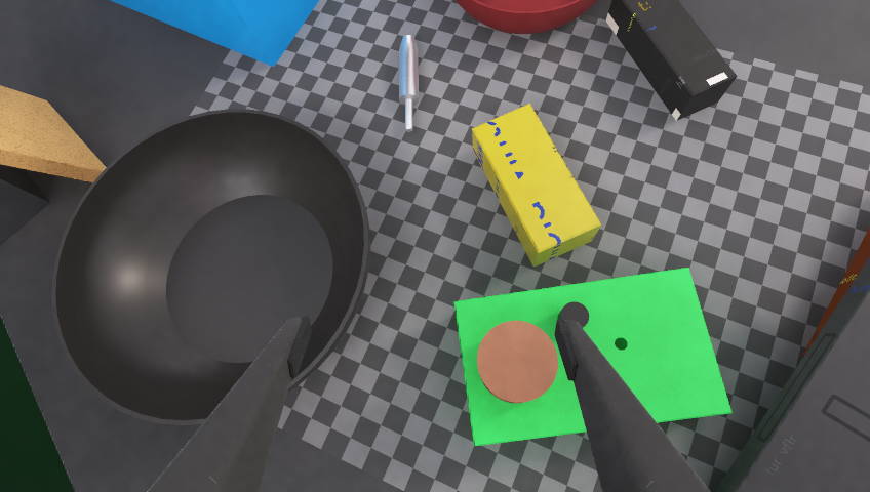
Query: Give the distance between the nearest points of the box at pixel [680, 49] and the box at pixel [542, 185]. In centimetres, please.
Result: Roughly 6.6 centimetres
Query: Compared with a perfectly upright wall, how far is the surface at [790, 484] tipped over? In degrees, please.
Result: Roughly 77°
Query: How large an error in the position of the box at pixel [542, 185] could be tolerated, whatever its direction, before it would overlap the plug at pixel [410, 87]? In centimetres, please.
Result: Roughly 3.2 centimetres
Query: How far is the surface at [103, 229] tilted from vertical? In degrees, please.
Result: Roughly 23°
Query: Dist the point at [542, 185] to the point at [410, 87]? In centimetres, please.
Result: Roughly 8.9 centimetres
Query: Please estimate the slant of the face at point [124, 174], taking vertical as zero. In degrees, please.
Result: Roughly 12°
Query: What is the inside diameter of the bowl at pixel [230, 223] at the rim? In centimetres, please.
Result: Roughly 13.0 centimetres
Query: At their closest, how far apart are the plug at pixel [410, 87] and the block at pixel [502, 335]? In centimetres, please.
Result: Roughly 9.6 centimetres
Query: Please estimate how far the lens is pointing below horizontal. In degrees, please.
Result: Roughly 71°
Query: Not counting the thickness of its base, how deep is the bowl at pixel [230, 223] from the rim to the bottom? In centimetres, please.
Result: Roughly 3.7 centimetres
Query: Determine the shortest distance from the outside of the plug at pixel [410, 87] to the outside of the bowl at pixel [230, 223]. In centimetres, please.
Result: Roughly 4.7 centimetres
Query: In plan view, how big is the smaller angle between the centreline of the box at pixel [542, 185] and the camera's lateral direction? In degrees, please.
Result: Roughly 67°
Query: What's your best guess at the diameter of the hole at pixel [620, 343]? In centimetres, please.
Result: Roughly 0.5 centimetres
